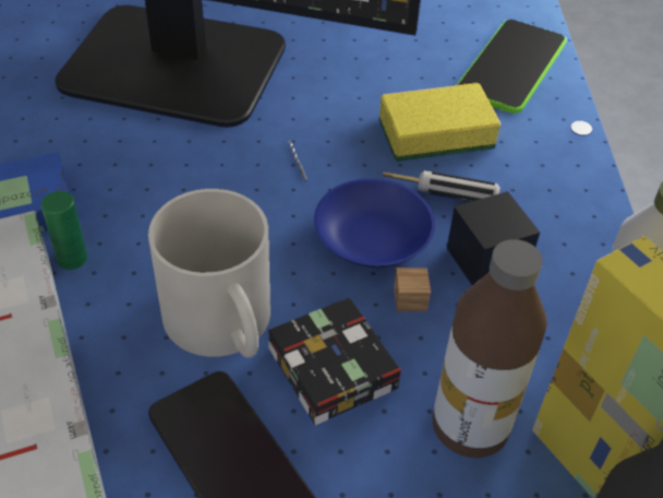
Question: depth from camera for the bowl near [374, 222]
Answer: 829 mm.

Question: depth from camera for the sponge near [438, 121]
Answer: 884 mm.

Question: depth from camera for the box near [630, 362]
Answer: 558 mm.

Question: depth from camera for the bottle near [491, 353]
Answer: 579 mm.

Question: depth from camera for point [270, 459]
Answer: 658 mm.

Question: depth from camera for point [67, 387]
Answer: 637 mm.

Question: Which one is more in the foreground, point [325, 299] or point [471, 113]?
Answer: Point [325, 299].

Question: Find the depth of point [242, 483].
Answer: 644 mm.

